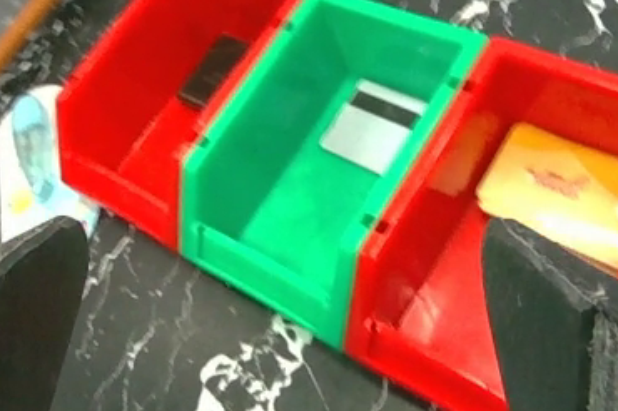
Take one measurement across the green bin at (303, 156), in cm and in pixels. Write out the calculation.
Actual size ≈ 18.1 cm
Edges: (245, 291), (380, 6)
Size in the image = √((380 - 245)² + (291 - 6)²) = 315 px
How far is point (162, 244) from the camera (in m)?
0.484
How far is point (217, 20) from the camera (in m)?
0.533
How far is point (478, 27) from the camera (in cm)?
49.2
